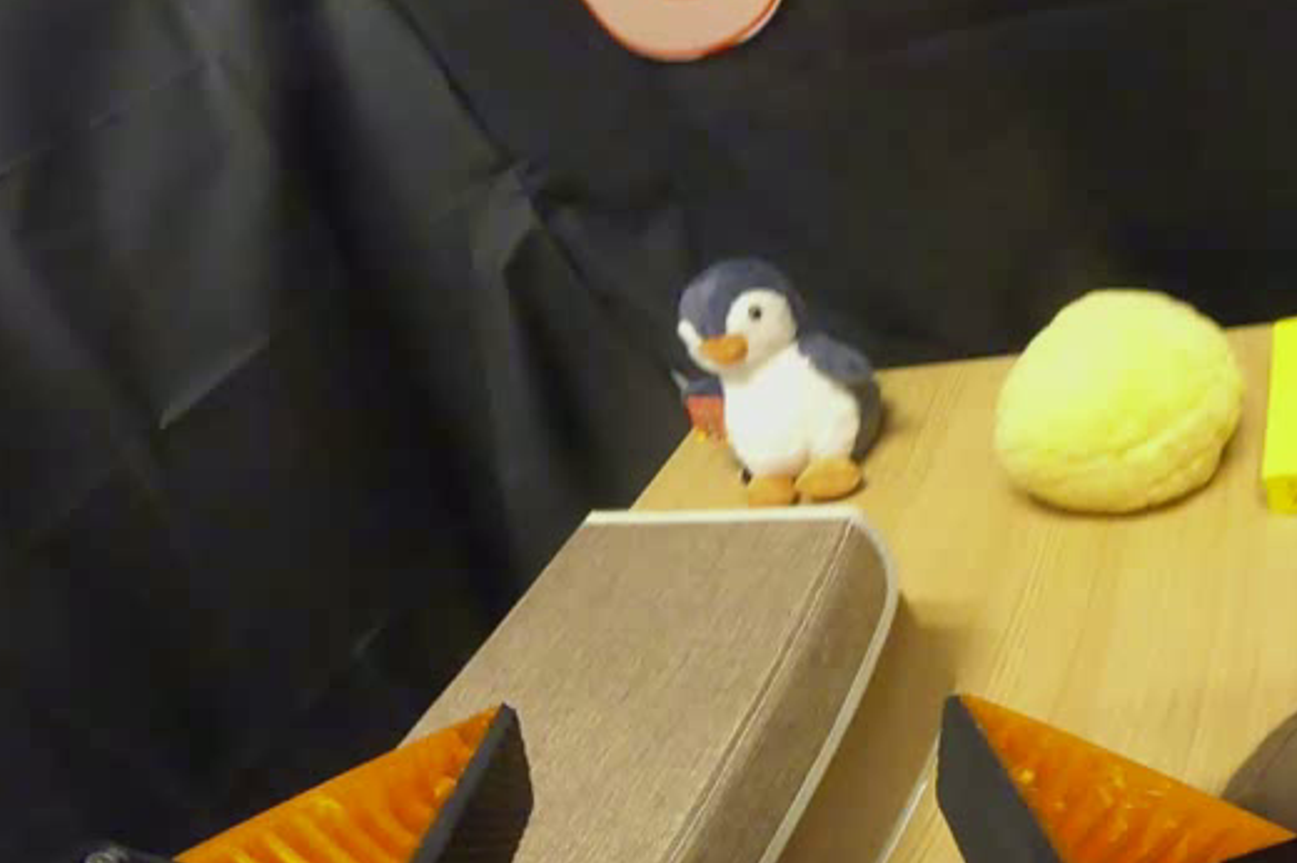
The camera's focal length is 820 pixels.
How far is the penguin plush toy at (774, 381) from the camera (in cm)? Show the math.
Physical span ≈ 12.3 cm
Opposite edges: (716, 404), (854, 352)
Span in the image = √((854 - 716)² + (404 - 352)²) = 147 px
Distance from the camera = focal length · physical span / span in the image = 820 · 12.3 / 147 = 68.6 cm
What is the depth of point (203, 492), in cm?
77.1
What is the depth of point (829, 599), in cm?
34.9
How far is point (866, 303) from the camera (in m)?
0.891
